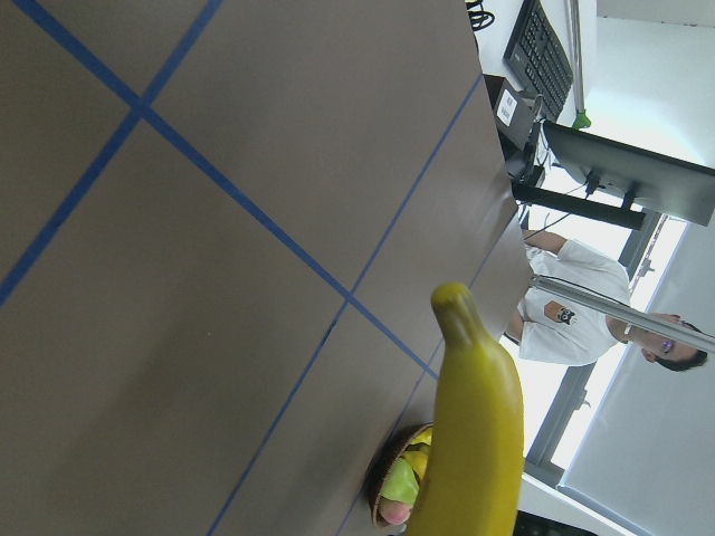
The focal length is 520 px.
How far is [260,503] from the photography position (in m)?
0.711

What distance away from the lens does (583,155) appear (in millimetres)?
1055

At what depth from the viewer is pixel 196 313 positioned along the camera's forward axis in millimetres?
494

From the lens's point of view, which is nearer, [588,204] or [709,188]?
[709,188]

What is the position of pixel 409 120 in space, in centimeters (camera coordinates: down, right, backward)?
(-19.4, 6.7, -67.0)

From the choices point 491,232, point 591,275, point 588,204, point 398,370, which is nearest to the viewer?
point 398,370

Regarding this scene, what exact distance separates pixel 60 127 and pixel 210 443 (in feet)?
1.235

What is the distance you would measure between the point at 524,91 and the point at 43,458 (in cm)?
112.8

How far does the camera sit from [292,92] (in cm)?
49.2

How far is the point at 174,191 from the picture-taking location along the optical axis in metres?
0.429

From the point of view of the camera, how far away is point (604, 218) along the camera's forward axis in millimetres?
1161

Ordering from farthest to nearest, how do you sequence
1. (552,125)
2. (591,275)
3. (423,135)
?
(591,275), (552,125), (423,135)

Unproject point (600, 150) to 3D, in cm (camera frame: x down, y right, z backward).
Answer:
(-22.8, 46.1, -98.5)

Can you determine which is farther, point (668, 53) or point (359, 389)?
point (668, 53)

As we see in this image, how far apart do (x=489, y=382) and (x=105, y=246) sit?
0.321m

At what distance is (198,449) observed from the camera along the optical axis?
567mm

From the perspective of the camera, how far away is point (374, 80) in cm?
58.5

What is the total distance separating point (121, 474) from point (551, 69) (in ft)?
4.024

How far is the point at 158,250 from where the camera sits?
0.436 meters

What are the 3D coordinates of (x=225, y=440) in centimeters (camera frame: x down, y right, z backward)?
(19.7, -15.3, -59.9)

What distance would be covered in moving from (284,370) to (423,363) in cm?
43.2

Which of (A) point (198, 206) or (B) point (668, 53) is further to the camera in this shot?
(B) point (668, 53)

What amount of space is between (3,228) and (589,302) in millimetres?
1330
